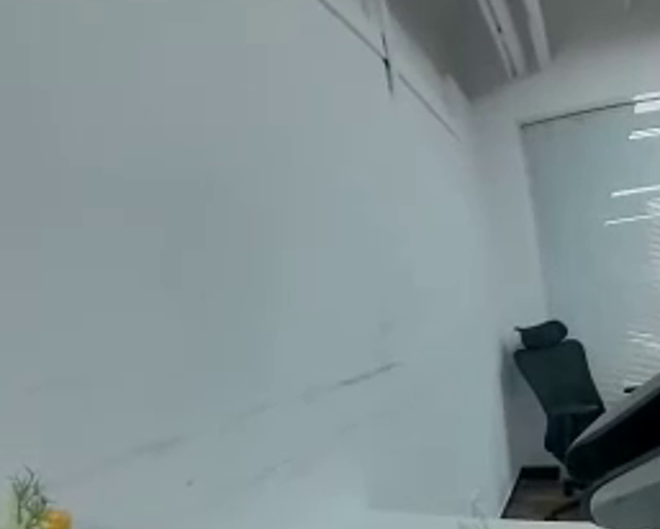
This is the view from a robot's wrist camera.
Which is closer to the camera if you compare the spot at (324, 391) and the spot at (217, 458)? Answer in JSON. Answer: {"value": "spot at (217, 458)"}
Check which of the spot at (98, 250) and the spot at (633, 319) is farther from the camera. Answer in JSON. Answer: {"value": "spot at (633, 319)"}
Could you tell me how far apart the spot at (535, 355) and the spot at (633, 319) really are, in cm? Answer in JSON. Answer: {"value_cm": 70.7}
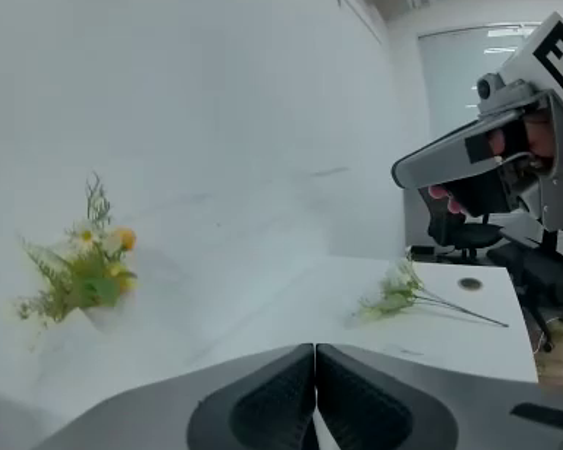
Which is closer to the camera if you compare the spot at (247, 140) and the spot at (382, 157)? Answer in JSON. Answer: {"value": "spot at (247, 140)"}
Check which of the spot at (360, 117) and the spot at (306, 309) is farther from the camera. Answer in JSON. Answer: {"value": "spot at (360, 117)"}
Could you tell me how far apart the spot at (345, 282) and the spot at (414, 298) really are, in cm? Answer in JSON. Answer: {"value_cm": 21.4}
